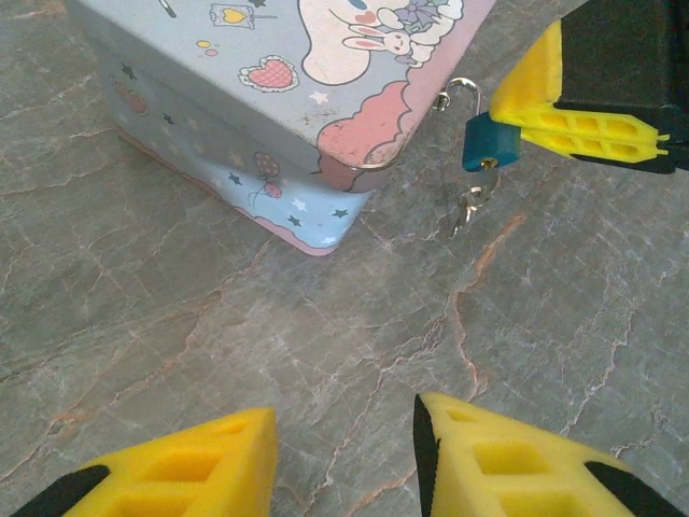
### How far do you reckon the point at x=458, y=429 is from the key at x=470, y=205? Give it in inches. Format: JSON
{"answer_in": 7}

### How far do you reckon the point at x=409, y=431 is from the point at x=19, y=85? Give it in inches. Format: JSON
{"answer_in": 9}

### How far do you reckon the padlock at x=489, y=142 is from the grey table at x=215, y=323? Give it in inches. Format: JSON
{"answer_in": 6}

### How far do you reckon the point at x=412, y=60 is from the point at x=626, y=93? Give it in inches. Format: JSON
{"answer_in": 3}

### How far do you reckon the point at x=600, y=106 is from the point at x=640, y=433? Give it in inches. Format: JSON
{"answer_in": 6}

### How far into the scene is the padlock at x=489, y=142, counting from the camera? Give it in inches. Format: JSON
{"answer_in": 7}

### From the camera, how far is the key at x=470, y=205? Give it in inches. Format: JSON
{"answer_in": 9}

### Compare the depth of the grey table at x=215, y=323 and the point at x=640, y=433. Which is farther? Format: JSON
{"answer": "point at x=640, y=433"}

